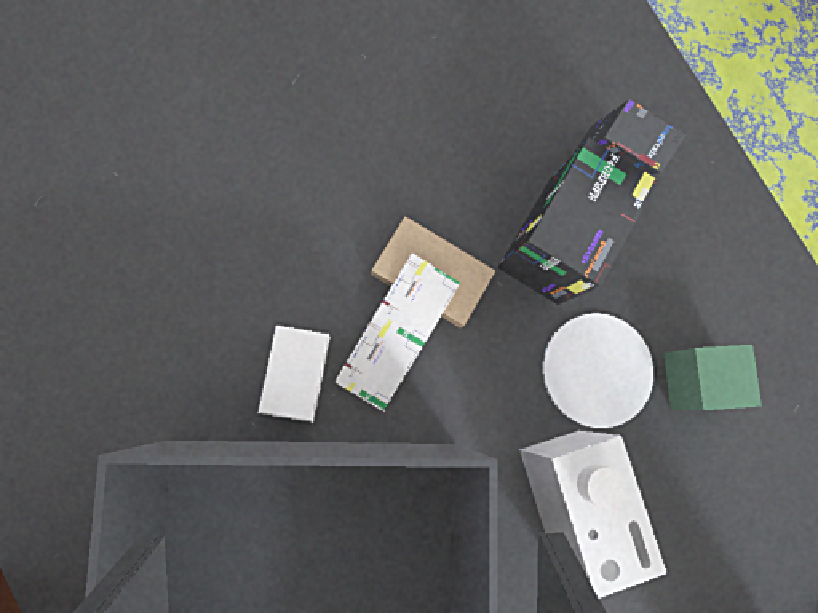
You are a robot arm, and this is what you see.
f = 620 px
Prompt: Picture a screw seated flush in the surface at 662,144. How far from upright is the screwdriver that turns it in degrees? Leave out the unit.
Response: 19

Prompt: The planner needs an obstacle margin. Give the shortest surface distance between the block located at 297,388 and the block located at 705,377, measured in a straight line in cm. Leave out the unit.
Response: 26

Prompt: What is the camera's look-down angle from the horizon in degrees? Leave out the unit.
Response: 79

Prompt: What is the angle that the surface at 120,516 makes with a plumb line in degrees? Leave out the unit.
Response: 0

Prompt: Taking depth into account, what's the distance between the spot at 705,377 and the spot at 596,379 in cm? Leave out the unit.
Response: 8

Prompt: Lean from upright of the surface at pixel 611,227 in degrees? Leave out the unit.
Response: 90

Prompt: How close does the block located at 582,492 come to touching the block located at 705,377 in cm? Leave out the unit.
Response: 8

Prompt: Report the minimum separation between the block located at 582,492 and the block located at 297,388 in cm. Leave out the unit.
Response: 16

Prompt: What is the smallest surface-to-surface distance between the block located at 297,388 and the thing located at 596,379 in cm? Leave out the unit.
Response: 16

